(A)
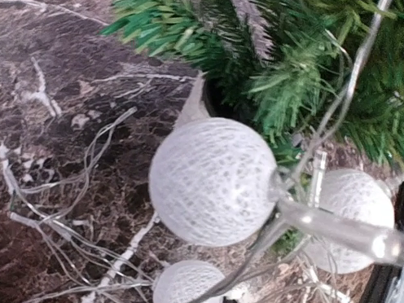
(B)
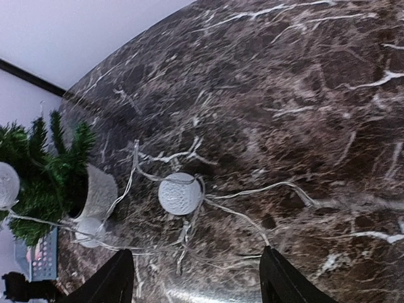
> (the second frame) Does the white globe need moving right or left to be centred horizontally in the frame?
Right
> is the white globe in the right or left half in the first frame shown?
Right
